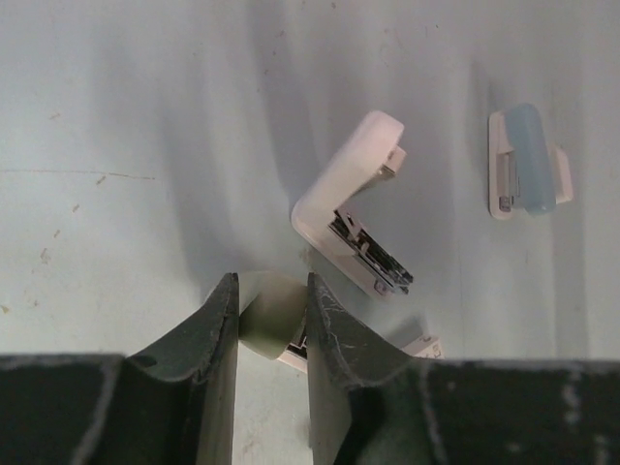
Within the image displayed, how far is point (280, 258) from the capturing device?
272 millimetres

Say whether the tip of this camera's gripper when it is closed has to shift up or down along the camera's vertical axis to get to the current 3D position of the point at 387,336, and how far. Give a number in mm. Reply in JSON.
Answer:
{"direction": "down", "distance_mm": 62}

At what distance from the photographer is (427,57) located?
370 millimetres

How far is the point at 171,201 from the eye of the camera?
9.14 inches

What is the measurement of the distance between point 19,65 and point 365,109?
0.226m

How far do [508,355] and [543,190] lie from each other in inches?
6.47

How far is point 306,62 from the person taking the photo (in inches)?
11.52

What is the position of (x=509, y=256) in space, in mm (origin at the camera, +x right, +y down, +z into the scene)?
(199, 24, 430)

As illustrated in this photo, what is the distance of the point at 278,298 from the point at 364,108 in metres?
0.216

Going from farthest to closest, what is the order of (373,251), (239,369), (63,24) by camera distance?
1. (373,251)
2. (239,369)
3. (63,24)

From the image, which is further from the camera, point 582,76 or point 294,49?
point 582,76

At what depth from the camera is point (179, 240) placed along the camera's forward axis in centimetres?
23.4

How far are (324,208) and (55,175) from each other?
0.139 m

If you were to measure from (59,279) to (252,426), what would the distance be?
0.143 metres

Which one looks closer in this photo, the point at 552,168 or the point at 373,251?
the point at 373,251

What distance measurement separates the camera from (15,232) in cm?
18.7

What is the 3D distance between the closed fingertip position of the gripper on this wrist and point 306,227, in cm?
12.4

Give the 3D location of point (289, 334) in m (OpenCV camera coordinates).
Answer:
(-0.008, 0.036, 0.148)

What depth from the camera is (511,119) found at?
1.316ft

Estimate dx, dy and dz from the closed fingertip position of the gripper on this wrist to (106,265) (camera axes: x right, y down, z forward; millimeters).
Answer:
(-94, -1, 61)

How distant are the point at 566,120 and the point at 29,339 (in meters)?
0.576

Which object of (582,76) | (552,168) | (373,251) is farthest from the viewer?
(582,76)

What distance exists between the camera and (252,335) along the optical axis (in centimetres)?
15.0

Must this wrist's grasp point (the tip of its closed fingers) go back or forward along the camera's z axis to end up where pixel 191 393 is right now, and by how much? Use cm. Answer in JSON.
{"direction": "back", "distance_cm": 9.4}

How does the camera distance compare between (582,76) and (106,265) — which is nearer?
(106,265)

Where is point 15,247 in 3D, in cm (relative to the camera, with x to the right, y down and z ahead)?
(-13.9, 0.7, 18.7)

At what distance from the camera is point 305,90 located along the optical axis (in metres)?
0.291
